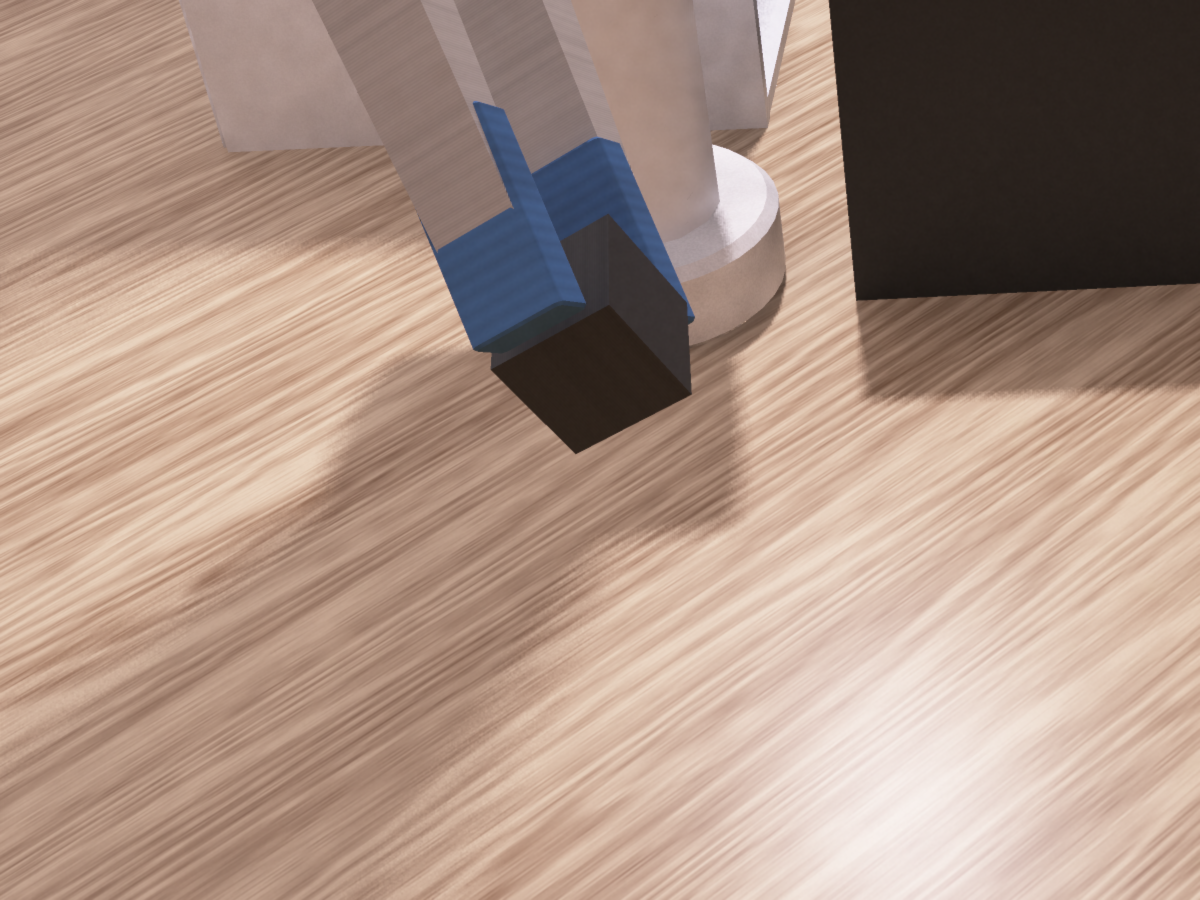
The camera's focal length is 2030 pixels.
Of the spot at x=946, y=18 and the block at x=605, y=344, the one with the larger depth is the spot at x=946, y=18.
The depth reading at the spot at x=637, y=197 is 344 mm.
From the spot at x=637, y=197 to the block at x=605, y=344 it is 44 mm.
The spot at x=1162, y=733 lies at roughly 553 mm from the camera.
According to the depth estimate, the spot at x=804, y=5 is 928 mm from the camera.
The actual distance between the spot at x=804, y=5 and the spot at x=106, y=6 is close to 371 mm.
